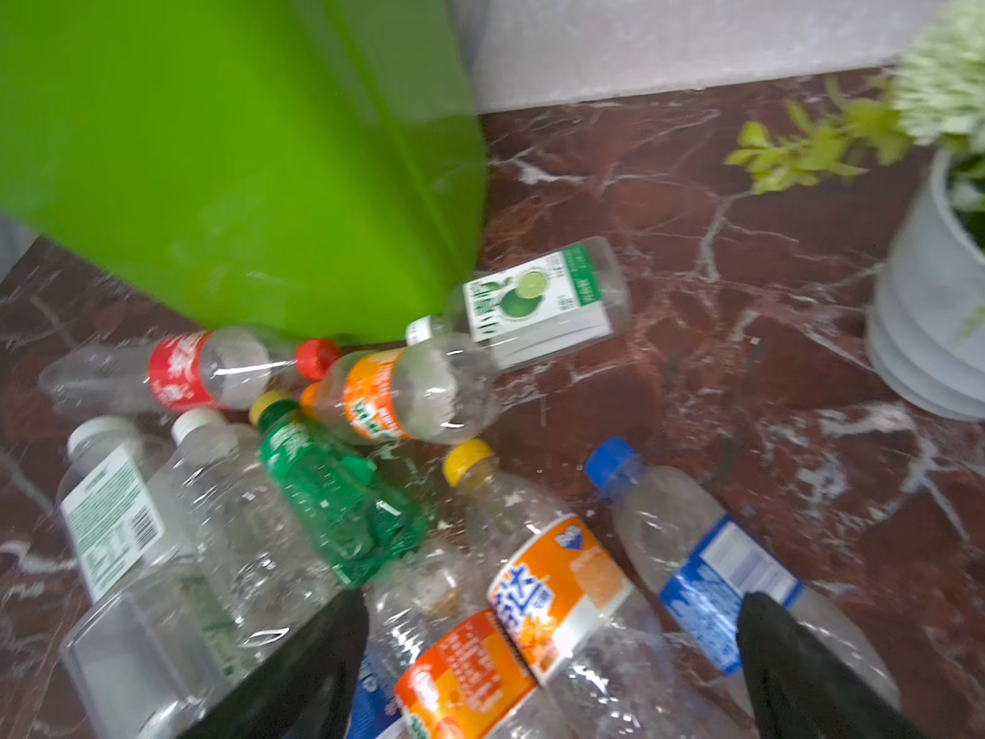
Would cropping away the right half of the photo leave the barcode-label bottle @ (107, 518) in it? yes
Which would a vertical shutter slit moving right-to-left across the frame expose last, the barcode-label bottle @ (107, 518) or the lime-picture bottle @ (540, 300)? the barcode-label bottle
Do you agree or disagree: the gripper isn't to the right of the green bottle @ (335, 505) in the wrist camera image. disagree
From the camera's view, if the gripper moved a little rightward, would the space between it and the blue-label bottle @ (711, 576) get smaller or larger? smaller
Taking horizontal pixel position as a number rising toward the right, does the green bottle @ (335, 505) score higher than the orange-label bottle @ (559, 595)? no
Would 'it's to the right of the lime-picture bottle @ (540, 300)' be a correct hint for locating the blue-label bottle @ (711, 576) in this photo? yes
